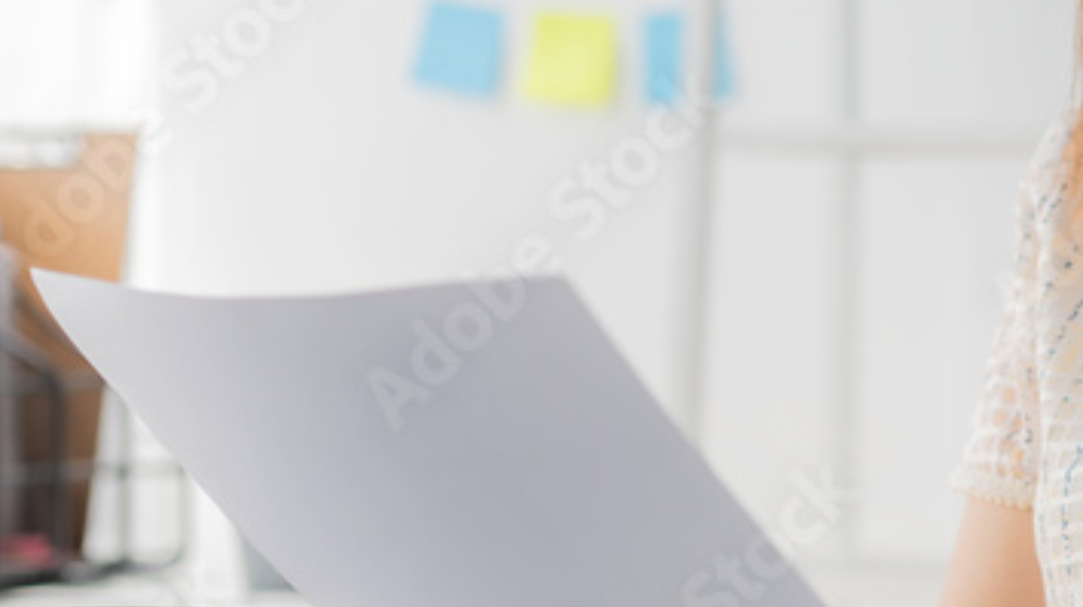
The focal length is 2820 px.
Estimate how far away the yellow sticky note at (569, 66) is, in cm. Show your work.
Edge pixels: (522, 64), (618, 64)
Real size ~ 10.0 cm
Apparent size = 618 - 522 = 96 px
Distance = focal length * real size / apparent size = 2820 * 10.0 / 96 = 293.8 cm
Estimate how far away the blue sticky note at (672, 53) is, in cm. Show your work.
Edge pixels: (641, 61), (734, 62)
Real size ~ 9.5 cm
Apparent size = sqrt((734 - 641)**2 + (62 - 61)**2) = 93 px
Distance = focal length * real size / apparent size = 2820 * 9.5 / 93 = 288.1 cm
